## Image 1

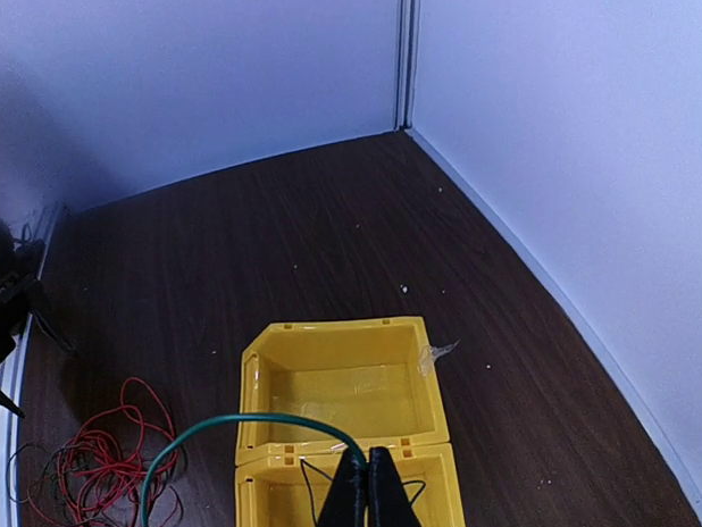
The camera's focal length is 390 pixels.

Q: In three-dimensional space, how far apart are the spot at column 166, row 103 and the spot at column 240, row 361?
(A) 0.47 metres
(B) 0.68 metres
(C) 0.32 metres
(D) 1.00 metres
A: (A) 0.47 metres
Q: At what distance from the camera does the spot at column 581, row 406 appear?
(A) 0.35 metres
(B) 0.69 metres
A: (A) 0.35 metres
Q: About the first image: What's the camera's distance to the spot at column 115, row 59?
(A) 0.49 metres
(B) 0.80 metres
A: (A) 0.49 metres
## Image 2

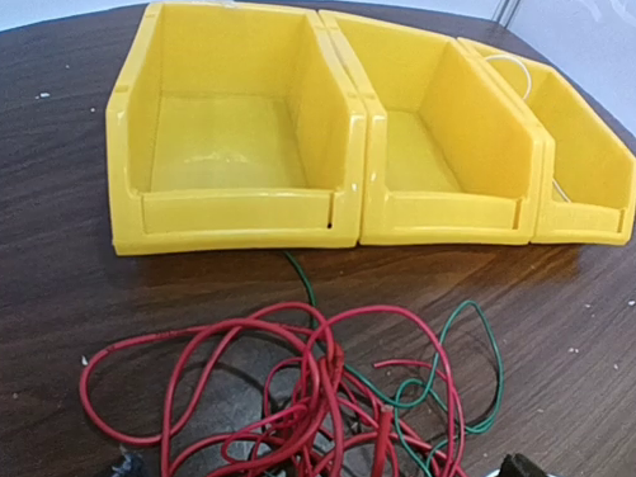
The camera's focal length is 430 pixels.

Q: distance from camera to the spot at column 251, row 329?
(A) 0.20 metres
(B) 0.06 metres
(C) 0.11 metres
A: (A) 0.20 metres
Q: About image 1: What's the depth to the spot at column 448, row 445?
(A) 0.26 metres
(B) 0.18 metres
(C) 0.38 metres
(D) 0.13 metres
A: (A) 0.26 metres
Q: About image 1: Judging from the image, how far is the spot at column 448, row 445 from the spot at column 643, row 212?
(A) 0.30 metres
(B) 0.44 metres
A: (A) 0.30 metres
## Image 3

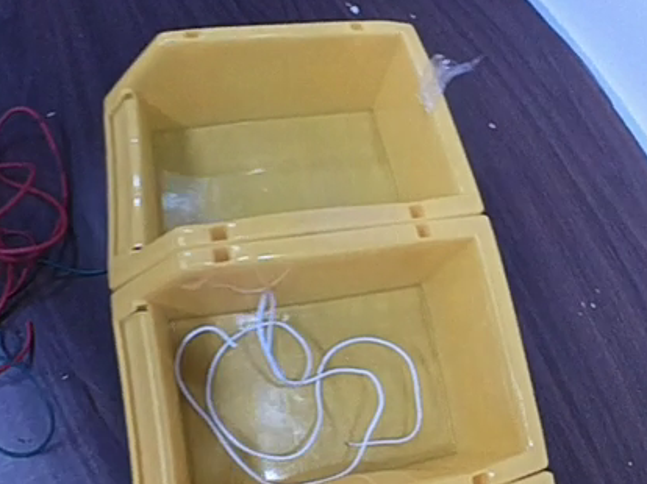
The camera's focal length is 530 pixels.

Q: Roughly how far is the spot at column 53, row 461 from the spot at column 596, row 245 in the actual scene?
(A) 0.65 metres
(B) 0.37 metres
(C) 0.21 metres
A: (B) 0.37 metres
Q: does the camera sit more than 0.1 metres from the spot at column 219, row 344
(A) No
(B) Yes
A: (B) Yes
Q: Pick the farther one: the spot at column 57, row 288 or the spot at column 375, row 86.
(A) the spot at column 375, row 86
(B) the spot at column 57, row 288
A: (A) the spot at column 375, row 86
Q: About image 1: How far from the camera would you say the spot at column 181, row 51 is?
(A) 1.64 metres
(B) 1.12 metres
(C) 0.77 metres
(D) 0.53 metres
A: (D) 0.53 metres
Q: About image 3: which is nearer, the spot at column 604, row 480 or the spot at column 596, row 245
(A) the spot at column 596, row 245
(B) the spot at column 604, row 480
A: (B) the spot at column 604, row 480
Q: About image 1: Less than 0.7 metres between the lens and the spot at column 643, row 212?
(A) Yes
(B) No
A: (A) Yes
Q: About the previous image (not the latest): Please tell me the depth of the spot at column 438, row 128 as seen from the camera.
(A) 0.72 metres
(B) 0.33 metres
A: (B) 0.33 metres
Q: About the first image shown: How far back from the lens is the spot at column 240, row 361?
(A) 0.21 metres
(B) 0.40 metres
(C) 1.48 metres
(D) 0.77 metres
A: (B) 0.40 metres
